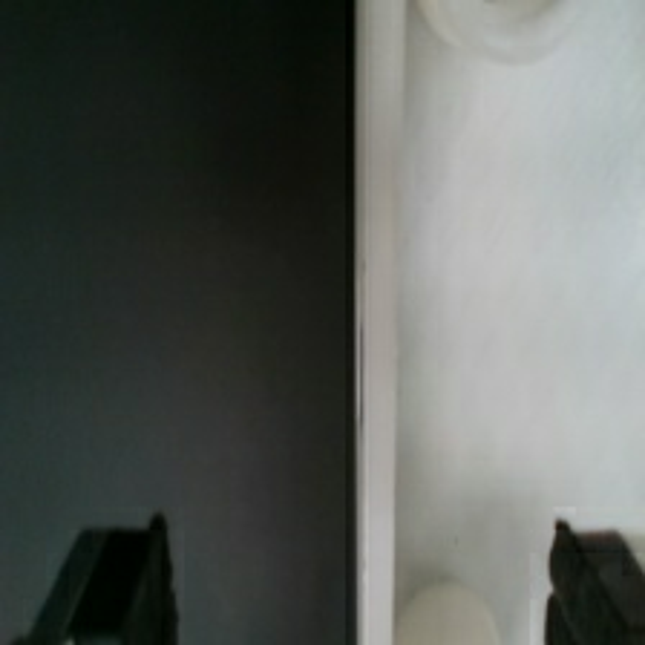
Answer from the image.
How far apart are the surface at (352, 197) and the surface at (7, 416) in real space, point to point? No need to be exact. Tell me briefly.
Between the surface at (352, 197) and the surface at (7, 416), the distance is 0.10m.
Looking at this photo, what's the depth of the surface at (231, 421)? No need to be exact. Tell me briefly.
The distance between the lens and the surface at (231, 421) is 0.13m.
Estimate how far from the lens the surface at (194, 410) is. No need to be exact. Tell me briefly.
The camera is separated from the surface at (194, 410) by 0.13m.
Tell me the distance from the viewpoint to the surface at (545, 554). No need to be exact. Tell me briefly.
The estimated depth of the surface at (545, 554) from the camera is 0.13m.
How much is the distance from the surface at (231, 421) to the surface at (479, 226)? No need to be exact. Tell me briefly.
The segment joining the surface at (231, 421) and the surface at (479, 226) has a length of 0.07m.
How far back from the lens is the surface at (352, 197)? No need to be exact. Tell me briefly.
From the lens, the surface at (352, 197) is about 0.11m away.
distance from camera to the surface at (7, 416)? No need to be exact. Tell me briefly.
The surface at (7, 416) sits 0.13m from the camera.
